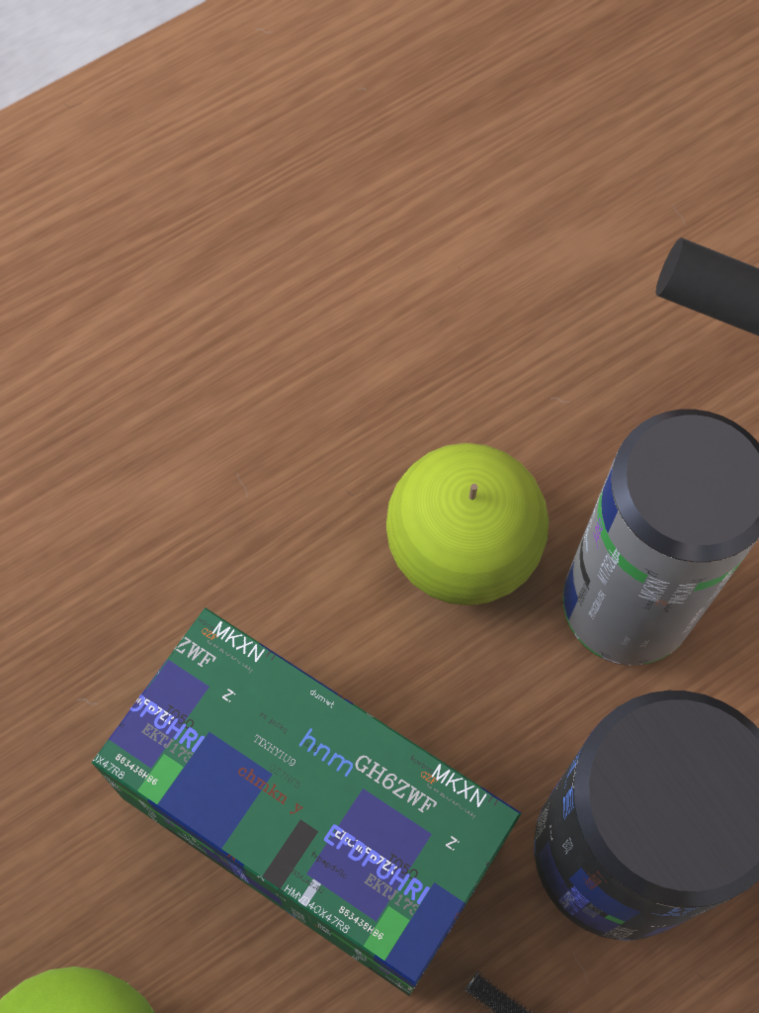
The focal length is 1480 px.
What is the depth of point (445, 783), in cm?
49.8
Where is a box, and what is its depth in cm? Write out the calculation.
Position in the image: (306, 798)
Opposite edges: (145, 691), (465, 905)
Apparent size = sqrt((465 - 145)^2 + (905 - 691)^2) = 385 px
Real size ≈ 13.0 cm
Depth = focal length * real size / apparent size = 1480 * 13.0 / 385 = 50.0 cm
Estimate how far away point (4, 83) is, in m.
1.572
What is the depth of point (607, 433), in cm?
62.4
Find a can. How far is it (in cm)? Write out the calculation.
Position in the image: (663, 535)
Opposite edges: (594, 509), (736, 567)
Apparent size = sqrt((736 - 594)^2 + (567 - 509)^2) = 153 px
Real size ≈ 5.1 cm
Depth = focal length * real size / apparent size = 1480 * 5.1 / 153 = 49.3 cm
